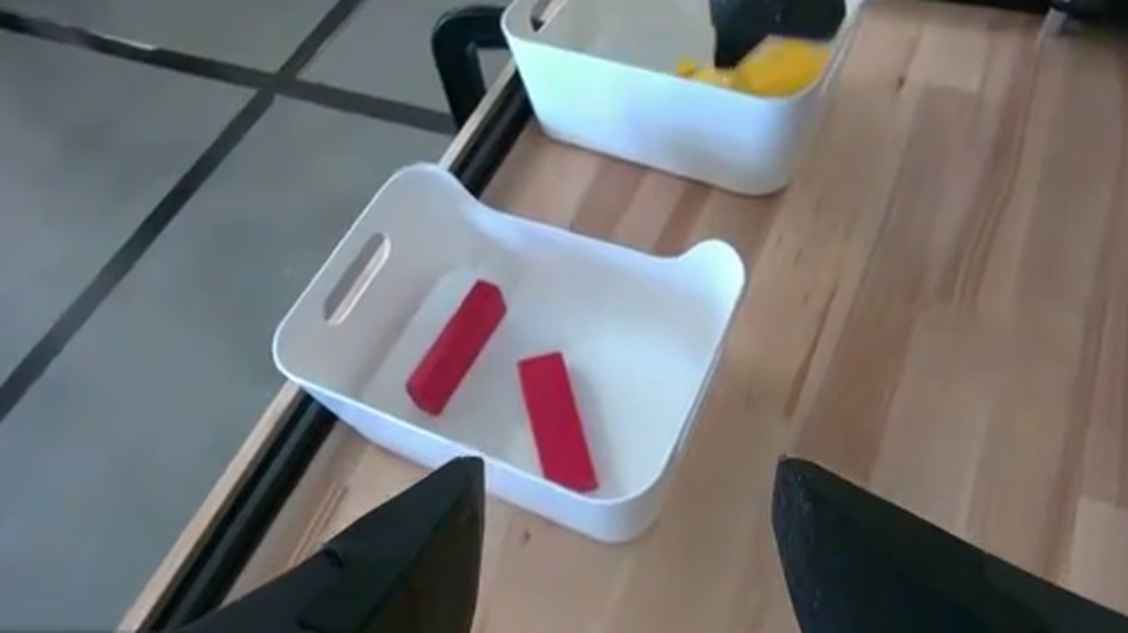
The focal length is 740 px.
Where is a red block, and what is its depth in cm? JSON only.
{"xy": [441, 371], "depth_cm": 39.2}
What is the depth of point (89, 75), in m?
2.191
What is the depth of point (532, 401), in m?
0.380
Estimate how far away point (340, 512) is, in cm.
38.2
